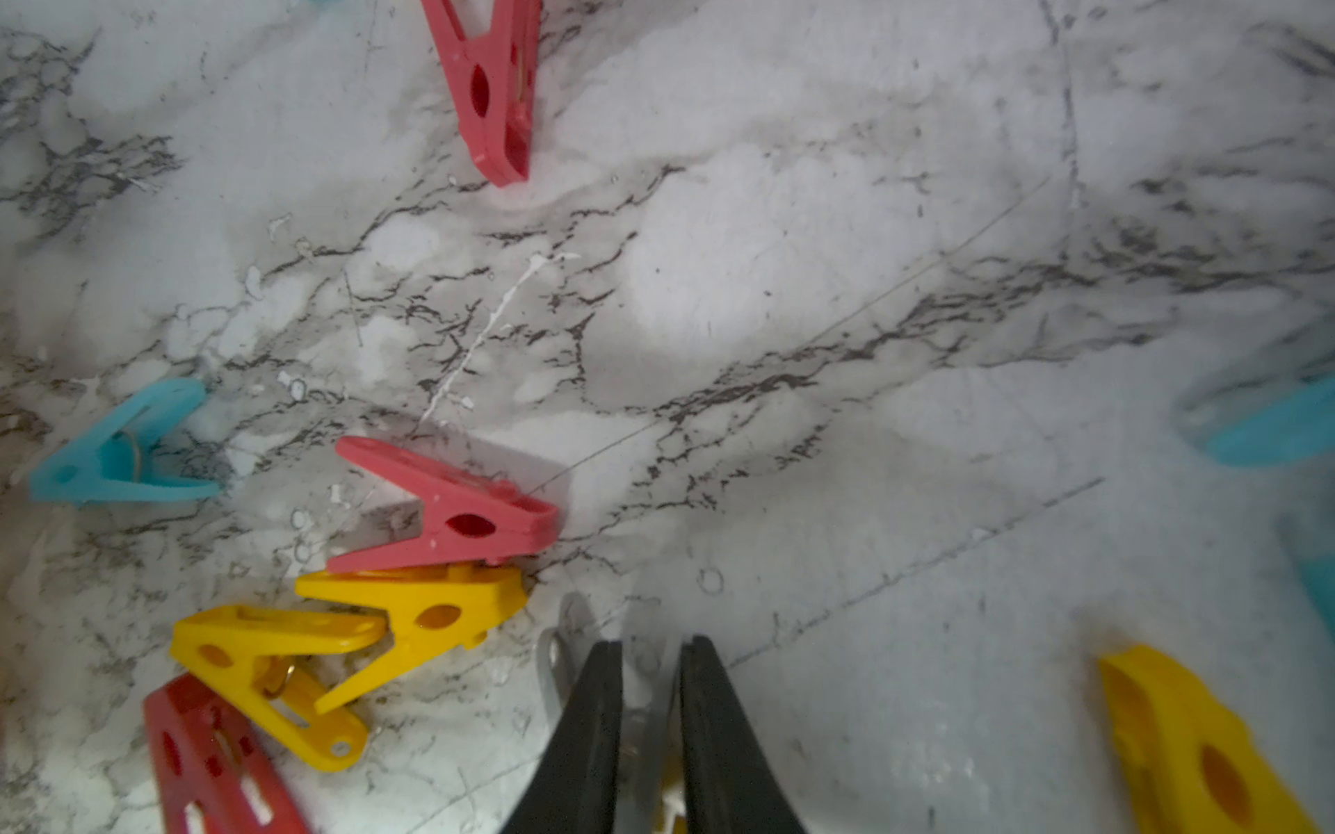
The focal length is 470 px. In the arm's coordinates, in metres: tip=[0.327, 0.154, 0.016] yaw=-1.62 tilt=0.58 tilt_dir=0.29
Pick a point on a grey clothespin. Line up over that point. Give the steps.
Grey clothespin: at (648, 693)
Spot straight below the gripper: (659, 656)
Error right in the image: about -0.003 m
Error up in the image: about -0.008 m
Image right, in the arm's axes = (cos(yaw), sin(yaw)) = (cos(-1.62), sin(-1.62)) = (-0.049, -0.999)
Image up, in the arm's axes = (-sin(yaw), cos(yaw)) = (0.999, -0.049)
Move = error right * image right + error up * image up = -0.003 * (-0.049, -0.999) + (-0.008) * (0.999, -0.049) = (-0.008, 0.003) m
Goal = tip + move = (0.327, 0.154) + (-0.008, 0.003) = (0.319, 0.157) m
Distance to move = sqrt((-0.008)^2 + 0.003^2) = 0.009 m
Lined up before moving (within 0.02 m)? 0.009 < 0.02, so yes
